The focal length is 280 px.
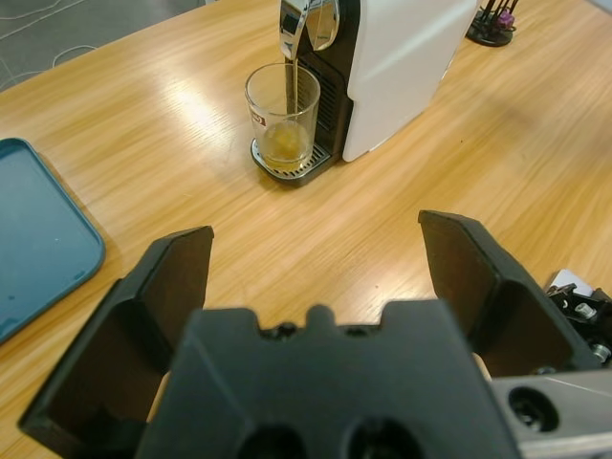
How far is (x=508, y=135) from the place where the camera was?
42.3 cm

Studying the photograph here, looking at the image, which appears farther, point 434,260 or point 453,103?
point 453,103

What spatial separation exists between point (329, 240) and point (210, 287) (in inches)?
5.50

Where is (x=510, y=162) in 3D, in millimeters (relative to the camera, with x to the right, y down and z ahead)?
(281, -122, 402)

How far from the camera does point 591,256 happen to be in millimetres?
349

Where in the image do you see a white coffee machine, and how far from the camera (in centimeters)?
(402, 57), 27.7 centimeters

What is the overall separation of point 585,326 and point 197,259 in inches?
14.09

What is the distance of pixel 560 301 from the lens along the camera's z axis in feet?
0.949

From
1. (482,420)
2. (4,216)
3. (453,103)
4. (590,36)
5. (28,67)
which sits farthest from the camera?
(28,67)

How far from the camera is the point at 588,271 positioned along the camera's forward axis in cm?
34.0

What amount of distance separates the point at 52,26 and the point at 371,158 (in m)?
2.301

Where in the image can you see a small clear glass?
(284,117)

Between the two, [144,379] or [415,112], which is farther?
[415,112]

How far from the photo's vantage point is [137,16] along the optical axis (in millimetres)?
1631

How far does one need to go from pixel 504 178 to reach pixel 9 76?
2219mm

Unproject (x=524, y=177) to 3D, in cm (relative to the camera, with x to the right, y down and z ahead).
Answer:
(29.5, -9.8, 39.3)

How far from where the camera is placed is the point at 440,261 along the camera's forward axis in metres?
0.107

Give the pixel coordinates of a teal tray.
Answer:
[33,244]

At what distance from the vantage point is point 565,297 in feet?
0.947

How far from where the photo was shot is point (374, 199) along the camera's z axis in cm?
35.9
